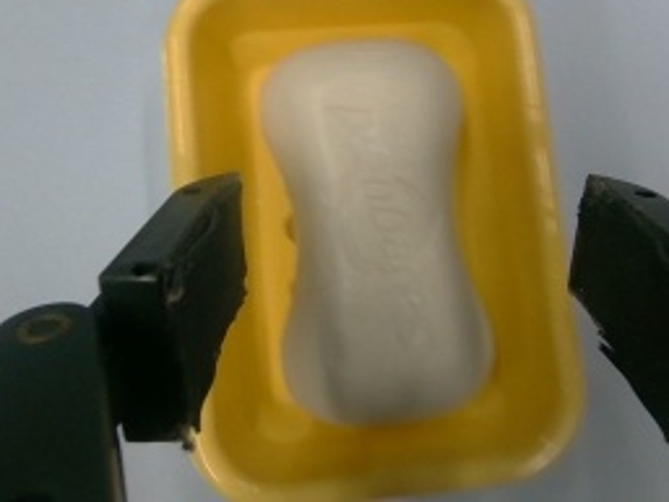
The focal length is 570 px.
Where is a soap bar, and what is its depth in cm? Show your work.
Location: (383, 230)
Edges: (360, 41), (394, 422)
Apparent size = sqrt((394 - 360)^2 + (422 - 41)^2) = 383 px
Actual size ≈ 8.8 cm
Depth = focal length * actual size / apparent size = 570 * 8.8 / 383 = 13.1 cm
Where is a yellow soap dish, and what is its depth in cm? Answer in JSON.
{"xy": [204, 45], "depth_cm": 14.2}
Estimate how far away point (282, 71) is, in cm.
13.6
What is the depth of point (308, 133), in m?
0.13
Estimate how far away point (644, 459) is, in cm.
16.7
